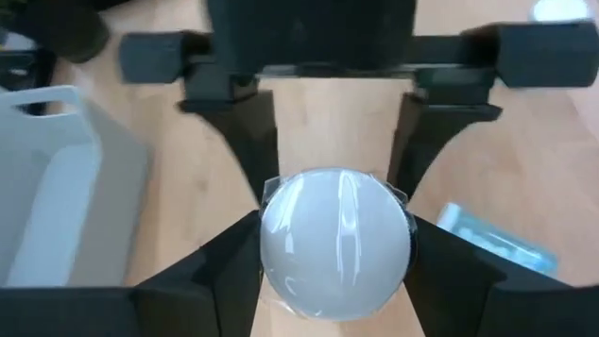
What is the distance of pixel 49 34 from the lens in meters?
0.318

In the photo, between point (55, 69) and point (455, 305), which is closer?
point (455, 305)

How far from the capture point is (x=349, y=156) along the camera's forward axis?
9.35 inches

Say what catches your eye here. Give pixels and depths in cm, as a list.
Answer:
- white cap (335, 246): 8.7 cm

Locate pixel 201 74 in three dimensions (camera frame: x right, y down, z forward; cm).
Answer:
(-4.0, -3.9, 12.7)

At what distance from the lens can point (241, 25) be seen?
7.0 centimetres

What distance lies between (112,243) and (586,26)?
0.293 meters

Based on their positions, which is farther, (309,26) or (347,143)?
(347,143)

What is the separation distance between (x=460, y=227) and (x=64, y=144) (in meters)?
0.362

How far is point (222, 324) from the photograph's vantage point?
0.213 ft

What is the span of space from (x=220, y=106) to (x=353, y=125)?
142 millimetres

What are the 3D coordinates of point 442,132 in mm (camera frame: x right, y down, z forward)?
(56, -14, 119)

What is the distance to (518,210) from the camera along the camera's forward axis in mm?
194

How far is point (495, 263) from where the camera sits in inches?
2.57

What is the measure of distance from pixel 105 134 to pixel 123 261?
10.3cm

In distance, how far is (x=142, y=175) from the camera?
0.273 meters

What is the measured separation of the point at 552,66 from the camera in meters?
0.096

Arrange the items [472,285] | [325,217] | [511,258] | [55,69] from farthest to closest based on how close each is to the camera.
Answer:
[55,69] > [511,258] > [325,217] > [472,285]
